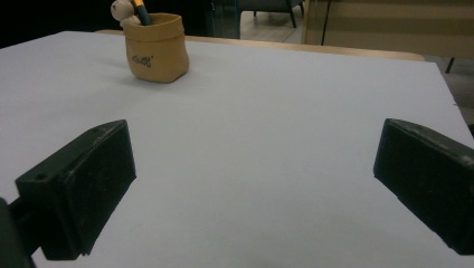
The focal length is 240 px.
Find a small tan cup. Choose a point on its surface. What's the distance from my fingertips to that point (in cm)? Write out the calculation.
Where the fingertips would meet: pixel (255, 148), depth ≈ 11.2 cm
Small tan cup: pixel (157, 54), depth ≈ 31.3 cm
Ahead = object depth − fingertip depth = 31.3 − 11.2 = 20.1 cm
Right of the fingertips ≈ -11.1 cm
Down from the fingertips ≈ -10.9 cm
Straight-line distance = √(ahead² + right² + down²) = √(20.1² + (-11.1)² + (-10.9)²) = 25.4 cm
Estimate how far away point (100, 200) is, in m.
0.067
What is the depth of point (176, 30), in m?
0.312
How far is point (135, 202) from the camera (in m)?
0.178
